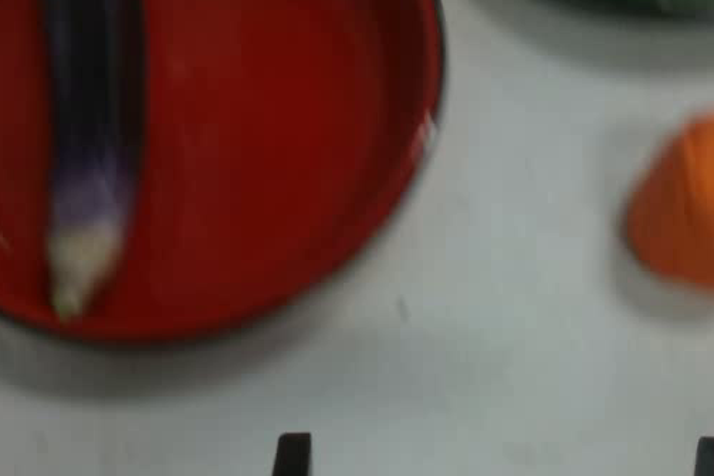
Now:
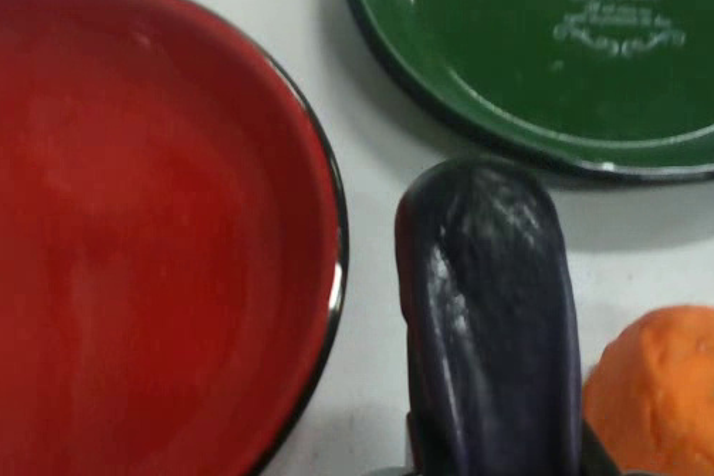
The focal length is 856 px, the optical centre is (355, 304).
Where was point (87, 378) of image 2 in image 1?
[240, 173]
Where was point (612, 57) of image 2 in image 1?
out of view
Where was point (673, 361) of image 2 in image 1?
[705, 156]
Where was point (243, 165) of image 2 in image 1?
[361, 6]
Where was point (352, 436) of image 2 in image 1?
[446, 224]
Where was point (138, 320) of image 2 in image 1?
[278, 130]
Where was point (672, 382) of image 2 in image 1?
[703, 172]
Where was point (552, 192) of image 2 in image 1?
[618, 35]
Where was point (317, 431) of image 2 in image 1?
[418, 219]
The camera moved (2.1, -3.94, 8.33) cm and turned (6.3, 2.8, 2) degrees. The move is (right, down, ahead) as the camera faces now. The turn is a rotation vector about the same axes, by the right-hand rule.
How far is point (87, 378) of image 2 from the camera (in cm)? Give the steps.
Same point in image 1: (240, 173)
Lens distortion: small
Without the rotation = (240, 173) rotated by (-6.3, -2.8, -2) degrees = (196, 272)
Shift in x = 196 - 87 = 109 px
Pixels from centre = 196 - 355 = -159 px
Depth = (focal length · move right - pixels from centre · move ahead) / shift = (856 · 2.1 - (-159) · 8.33) / 109 = (1797.6 - (-1324.47)) / 109 = 3122.07 / 109 = 28.6 cm
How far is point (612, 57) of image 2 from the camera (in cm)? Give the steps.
Same point in image 1: out of view, so can't triangulate
Depth by eye ≈ 34.9 cm
